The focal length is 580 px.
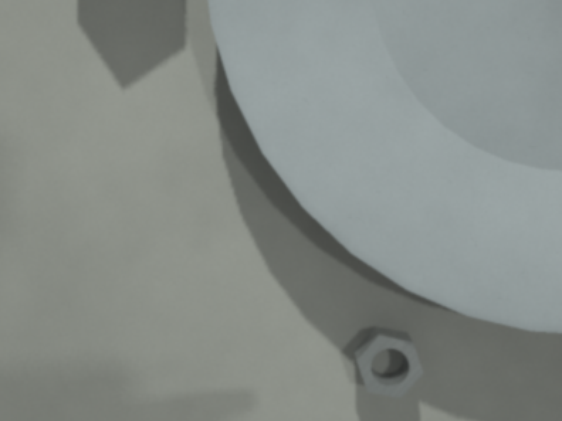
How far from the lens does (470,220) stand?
181mm

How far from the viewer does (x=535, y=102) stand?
184 millimetres

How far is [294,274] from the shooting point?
197 mm

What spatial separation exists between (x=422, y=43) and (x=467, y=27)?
1.5 cm

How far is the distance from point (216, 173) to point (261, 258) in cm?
3.2

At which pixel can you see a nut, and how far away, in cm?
(393, 379), 19.4 cm

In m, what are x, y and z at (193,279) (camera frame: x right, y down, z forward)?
(-0.029, 0.024, 0.199)

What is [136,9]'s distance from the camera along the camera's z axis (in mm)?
190

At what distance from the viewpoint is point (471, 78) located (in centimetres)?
18.4

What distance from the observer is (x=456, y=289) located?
0.18m

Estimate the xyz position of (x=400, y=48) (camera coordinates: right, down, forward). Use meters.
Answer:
(0.038, -0.052, 0.184)

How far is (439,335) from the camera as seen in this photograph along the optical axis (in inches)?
7.77

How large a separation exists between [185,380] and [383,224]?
3.46 inches

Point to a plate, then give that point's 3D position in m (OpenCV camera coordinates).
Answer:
(463, 109), at (0.059, -0.032, 0.185)

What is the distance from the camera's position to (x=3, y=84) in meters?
0.19
